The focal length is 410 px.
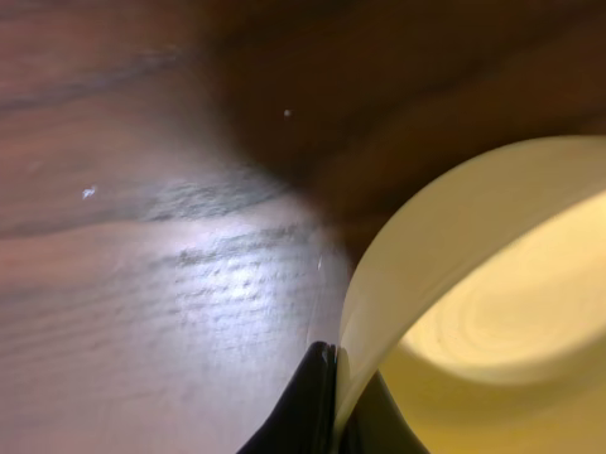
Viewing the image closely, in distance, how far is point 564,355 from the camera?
114 millimetres

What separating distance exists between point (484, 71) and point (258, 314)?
0.09m

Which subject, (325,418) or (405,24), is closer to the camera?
(325,418)

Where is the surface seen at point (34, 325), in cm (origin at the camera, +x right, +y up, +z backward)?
(-7.9, -2.9, -12.6)

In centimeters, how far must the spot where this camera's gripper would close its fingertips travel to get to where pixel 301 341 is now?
3.8

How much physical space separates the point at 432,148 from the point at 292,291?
0.187 feet

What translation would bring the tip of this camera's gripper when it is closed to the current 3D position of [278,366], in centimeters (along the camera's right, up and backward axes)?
(-1.5, -1.2, -4.1)

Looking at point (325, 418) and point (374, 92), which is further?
point (374, 92)

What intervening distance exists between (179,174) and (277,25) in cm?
4.3

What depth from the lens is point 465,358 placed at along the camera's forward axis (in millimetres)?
121

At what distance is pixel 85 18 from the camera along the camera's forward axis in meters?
0.09

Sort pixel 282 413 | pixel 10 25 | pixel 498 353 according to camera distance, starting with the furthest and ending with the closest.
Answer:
pixel 498 353
pixel 10 25
pixel 282 413

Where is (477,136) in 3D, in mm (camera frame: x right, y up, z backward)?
(45, 23, -102)

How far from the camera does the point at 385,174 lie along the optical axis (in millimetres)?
106

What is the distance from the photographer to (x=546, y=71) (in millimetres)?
94

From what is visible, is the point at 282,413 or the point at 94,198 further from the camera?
the point at 94,198

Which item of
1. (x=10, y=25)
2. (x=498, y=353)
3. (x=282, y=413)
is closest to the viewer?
(x=282, y=413)

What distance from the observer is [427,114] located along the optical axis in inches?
3.90

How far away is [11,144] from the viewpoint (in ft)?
0.33

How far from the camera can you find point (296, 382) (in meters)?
0.07

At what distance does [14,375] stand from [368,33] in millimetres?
145

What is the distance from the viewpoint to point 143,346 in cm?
13.1

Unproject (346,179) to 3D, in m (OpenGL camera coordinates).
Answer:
(0.012, 0.012, -0.106)

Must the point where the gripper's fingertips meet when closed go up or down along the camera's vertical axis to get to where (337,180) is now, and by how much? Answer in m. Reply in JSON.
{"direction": "up", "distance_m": 0.046}

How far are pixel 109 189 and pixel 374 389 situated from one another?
0.08 meters

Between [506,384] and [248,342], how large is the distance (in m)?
0.08

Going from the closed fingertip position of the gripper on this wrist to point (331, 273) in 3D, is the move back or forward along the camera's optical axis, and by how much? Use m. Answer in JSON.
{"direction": "forward", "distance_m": 0.025}
